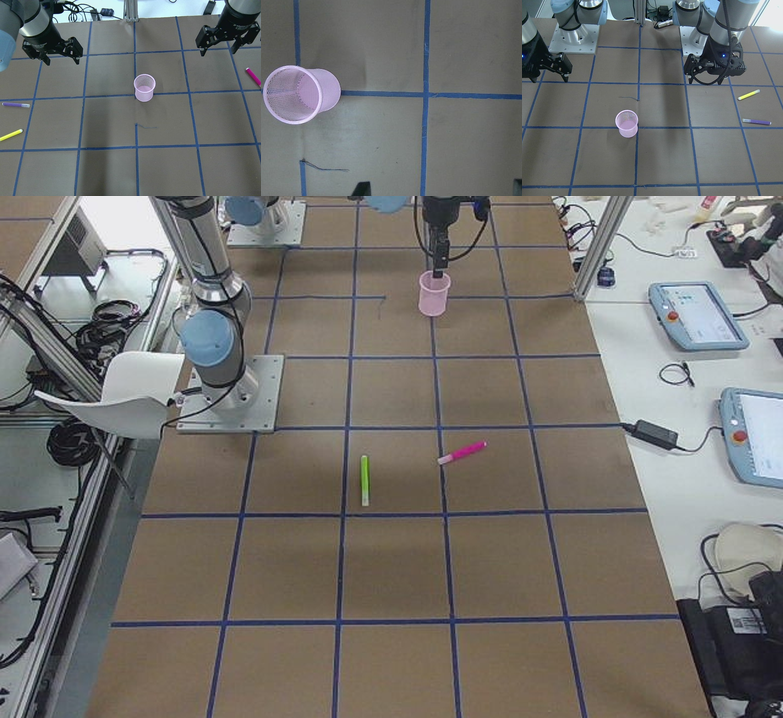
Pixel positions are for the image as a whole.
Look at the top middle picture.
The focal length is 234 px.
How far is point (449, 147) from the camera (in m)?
0.471
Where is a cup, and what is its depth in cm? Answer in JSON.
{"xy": [298, 93], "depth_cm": 44.9}
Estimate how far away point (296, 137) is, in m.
0.469
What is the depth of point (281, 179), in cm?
48.2
